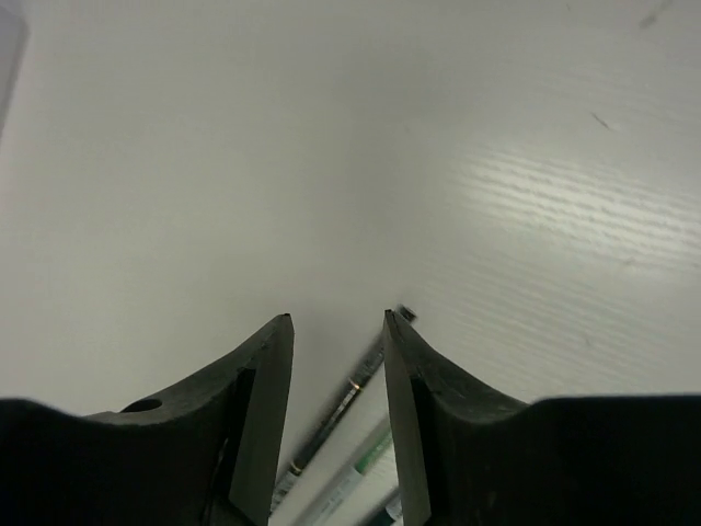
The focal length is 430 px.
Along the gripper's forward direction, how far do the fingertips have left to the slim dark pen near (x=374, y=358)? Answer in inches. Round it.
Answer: 1 inch.
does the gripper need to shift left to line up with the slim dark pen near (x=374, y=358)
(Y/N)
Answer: N.
